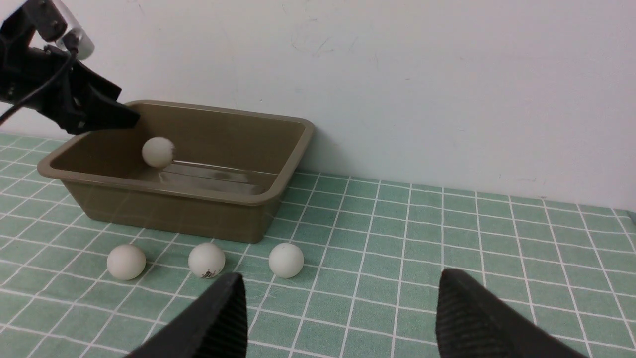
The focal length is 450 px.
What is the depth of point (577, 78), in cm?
56.5
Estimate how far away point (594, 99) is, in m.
0.576
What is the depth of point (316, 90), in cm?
64.5
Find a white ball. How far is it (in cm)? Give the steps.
Location: (126, 257)
Edges: (126, 244), (126, 280)
Span in pixels = 280 - 244 = 36 px
Physical span ≈ 4.0 cm
Distance from the camera = focal length * physical span / span in pixels = 450 * 4.0 / 36 = 50.0 cm
